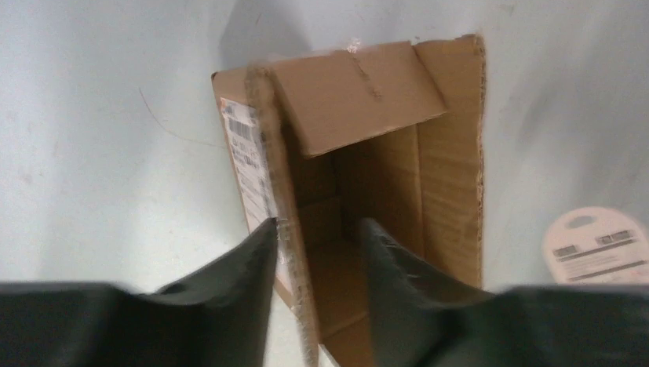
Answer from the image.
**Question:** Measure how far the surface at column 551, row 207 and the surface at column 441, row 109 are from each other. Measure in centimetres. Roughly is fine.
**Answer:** 36 cm

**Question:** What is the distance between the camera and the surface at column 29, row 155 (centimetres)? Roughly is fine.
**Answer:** 25 cm

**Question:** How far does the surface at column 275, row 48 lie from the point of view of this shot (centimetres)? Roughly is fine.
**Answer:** 28 cm

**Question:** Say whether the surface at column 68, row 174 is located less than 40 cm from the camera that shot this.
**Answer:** Yes

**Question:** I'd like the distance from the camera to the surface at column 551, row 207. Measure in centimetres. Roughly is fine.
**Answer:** 44 cm

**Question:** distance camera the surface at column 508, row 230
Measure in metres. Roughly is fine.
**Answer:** 0.43 m

